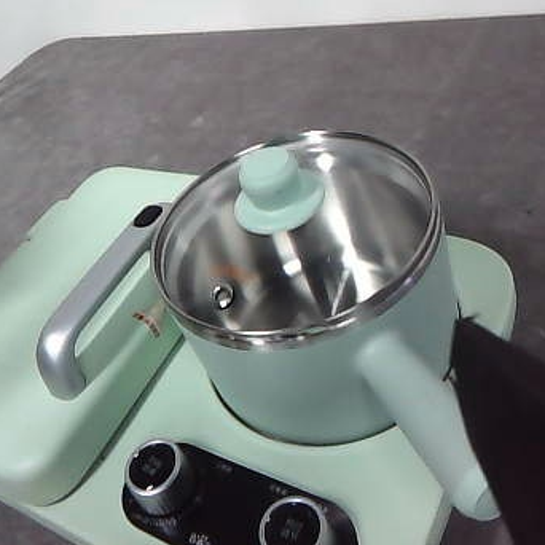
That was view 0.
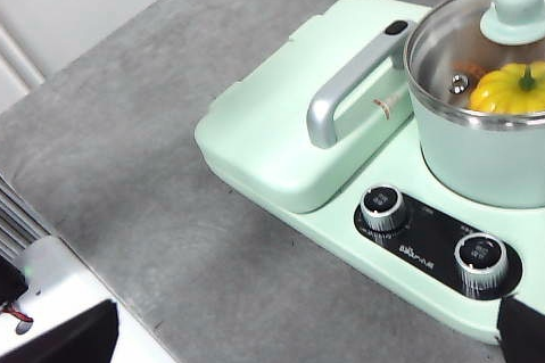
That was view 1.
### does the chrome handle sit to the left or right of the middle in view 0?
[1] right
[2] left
2

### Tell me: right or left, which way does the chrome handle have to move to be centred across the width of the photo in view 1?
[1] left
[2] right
1

